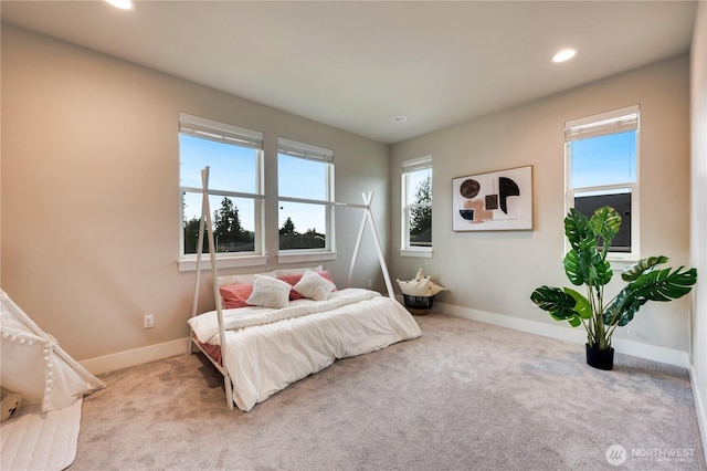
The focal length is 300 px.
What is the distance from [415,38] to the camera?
7.64 ft

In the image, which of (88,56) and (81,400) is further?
(88,56)

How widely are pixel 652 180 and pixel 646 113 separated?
63 centimetres

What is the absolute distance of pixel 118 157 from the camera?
2605 mm

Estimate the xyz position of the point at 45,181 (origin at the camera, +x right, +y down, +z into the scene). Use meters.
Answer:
(-2.41, -0.42, 2.31)

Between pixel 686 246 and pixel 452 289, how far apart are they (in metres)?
2.33

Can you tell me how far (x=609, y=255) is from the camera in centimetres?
298

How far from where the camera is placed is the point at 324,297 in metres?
3.23

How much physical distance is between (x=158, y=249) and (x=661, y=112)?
4793 mm

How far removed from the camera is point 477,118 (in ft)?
12.9

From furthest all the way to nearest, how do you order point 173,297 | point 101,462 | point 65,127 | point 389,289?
point 389,289, point 173,297, point 65,127, point 101,462

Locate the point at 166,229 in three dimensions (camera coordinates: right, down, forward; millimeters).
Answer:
(-1810, -59, 2855)

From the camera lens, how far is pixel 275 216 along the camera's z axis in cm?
363

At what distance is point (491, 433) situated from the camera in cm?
174

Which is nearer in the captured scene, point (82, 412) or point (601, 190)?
point (82, 412)

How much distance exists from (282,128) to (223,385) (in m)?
2.86

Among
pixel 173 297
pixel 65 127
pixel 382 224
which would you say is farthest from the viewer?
pixel 382 224

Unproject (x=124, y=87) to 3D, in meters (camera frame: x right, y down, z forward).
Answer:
(-2.04, -1.31, 2.63)

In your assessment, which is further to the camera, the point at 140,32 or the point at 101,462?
the point at 140,32

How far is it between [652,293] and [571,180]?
55.0 inches

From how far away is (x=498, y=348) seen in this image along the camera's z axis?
300 centimetres

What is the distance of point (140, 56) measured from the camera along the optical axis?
8.48 ft

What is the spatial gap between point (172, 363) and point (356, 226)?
281 cm
